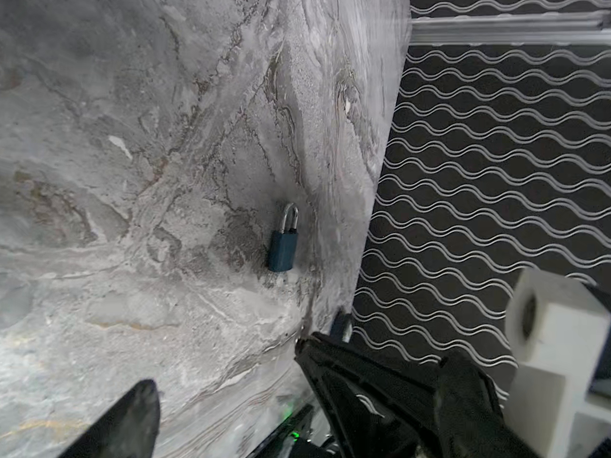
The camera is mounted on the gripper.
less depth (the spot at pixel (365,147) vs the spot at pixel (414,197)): the spot at pixel (365,147)
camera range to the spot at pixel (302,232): 0.370m
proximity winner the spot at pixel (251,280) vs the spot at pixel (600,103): the spot at pixel (251,280)
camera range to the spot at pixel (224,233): 0.238m
